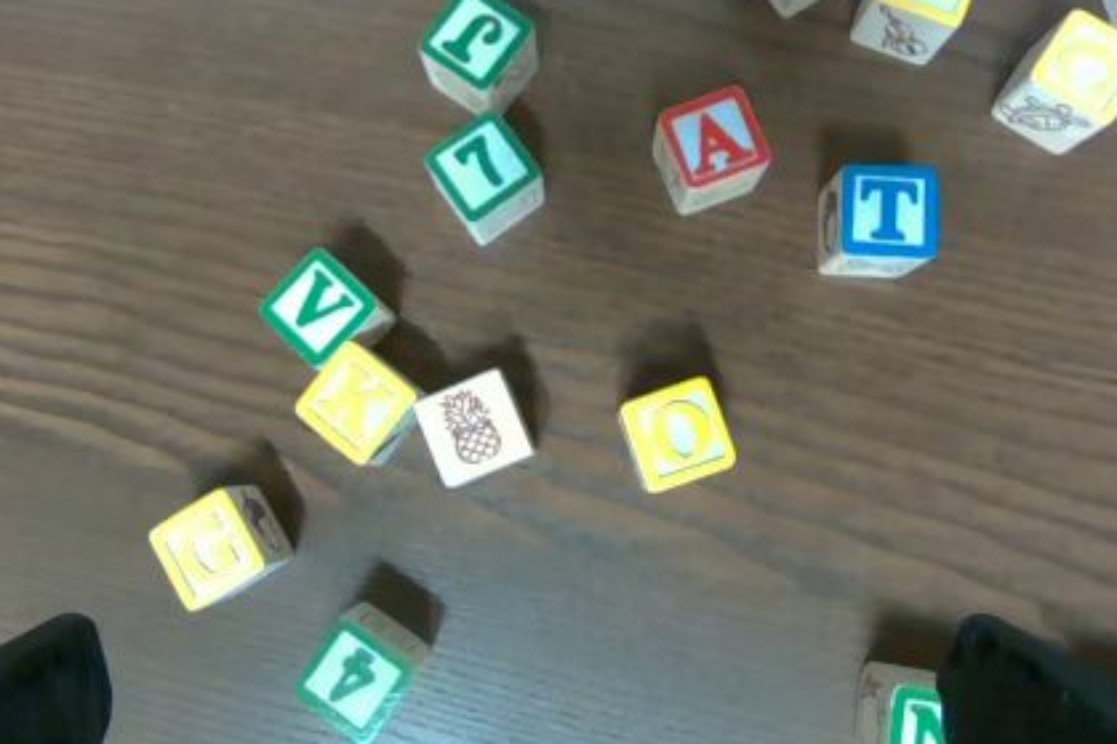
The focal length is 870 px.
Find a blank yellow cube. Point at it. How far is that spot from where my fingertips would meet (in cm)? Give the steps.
Where the fingertips would meet: pixel (506, 668), depth: about 9.5 cm
Blank yellow cube: pixel (222, 545), depth: about 28.0 cm
Forward = object depth - fingertip depth = 28.0 - 9.5 = 18.5 cm
Right of the fingertips: about -9.4 cm
Down from the fingertips: about 2.6 cm
Straight-line distance = sqrt(forward^2 + right^2 + down^2) = sqrt(18.5^2 + (-9.4)^2 + 2.6^2) = 20.9 cm
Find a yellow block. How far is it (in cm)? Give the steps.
Pixel: (1091, 65)
Opposite edges: (1068, 103), (1114, 31)
Span in pixels = sqrt((1114 - 1068)^2 + (103 - 31)^2) = 85 px
Real span: about 2.9 cm
Depth = focal length * real span / span in pixels = 870 * 2.9 / 85 = 29.7 cm
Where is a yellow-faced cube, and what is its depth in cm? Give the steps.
Pixel: (673, 422)
Opposite edges: (630, 451), (723, 419)
Span in pixels = sqrt((723 - 630)^2 + (451 - 419)^2) = 98 px
Real span: about 3.1 cm
Depth = focal length * real span / span in pixels = 870 * 3.1 / 98 = 27.5 cm
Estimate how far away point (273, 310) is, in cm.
28.9
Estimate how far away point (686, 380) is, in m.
0.276
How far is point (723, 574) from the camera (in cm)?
29.7
